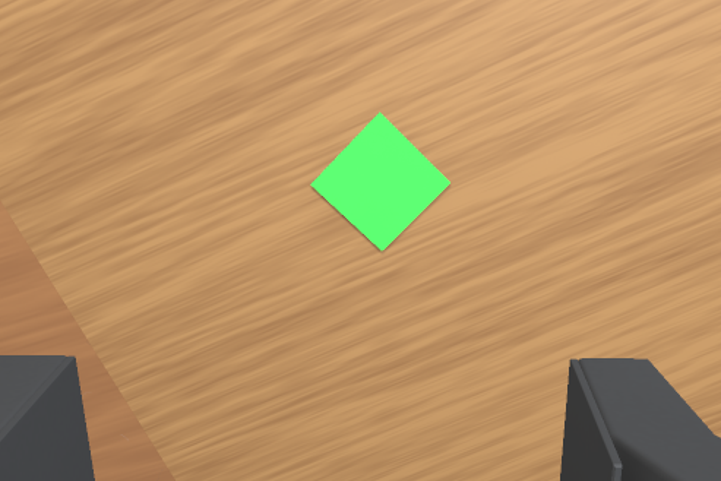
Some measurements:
Input: Approach-axis distance from fingertips to the tile, please. [millimetres]
Output: about 295mm
Input: By how much, and which way, is pixel 398,322 off to the side of the gripper in millimetres?
Output: 4mm right
